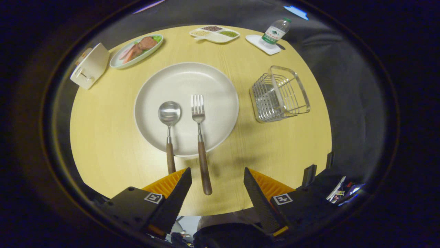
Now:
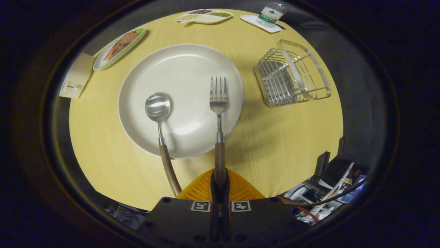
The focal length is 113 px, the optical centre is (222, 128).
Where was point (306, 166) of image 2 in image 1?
[292, 176]
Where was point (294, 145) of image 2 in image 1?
[280, 156]
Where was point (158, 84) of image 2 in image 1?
[171, 93]
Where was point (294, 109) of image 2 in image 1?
[282, 125]
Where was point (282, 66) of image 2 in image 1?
[272, 88]
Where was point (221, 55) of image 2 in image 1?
[224, 77]
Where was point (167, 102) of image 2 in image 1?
[178, 110]
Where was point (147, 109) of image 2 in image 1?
[160, 112]
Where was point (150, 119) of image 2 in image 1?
[161, 121]
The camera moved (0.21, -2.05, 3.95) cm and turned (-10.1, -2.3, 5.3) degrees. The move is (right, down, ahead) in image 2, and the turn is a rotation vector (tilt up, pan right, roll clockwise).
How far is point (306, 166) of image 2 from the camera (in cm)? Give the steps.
Same point in image 1: (292, 176)
Lens distortion: too large to triangulate
Depth by eye ≈ 22.0 cm
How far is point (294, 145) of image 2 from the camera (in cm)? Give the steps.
Same point in image 1: (280, 156)
Lens distortion: too large to triangulate
Depth by eye ≈ 20.7 cm
